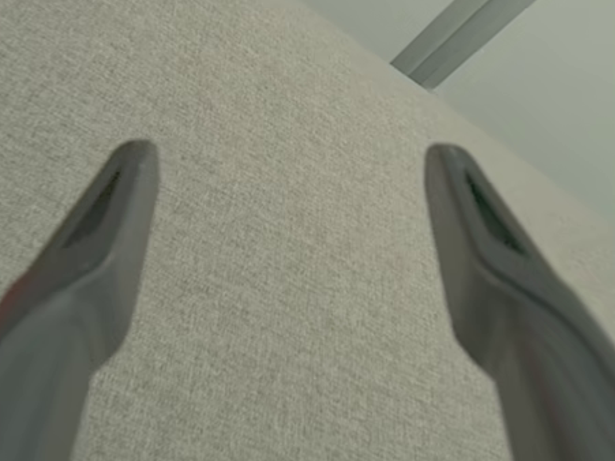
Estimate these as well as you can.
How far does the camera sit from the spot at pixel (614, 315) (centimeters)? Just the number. 42.8
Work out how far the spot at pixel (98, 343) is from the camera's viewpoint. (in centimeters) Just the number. 8.0
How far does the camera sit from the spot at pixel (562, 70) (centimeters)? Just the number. 79.9
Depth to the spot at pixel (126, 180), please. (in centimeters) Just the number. 9.2
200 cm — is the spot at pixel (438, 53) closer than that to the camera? yes
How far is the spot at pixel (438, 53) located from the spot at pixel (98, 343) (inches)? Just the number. 30.3
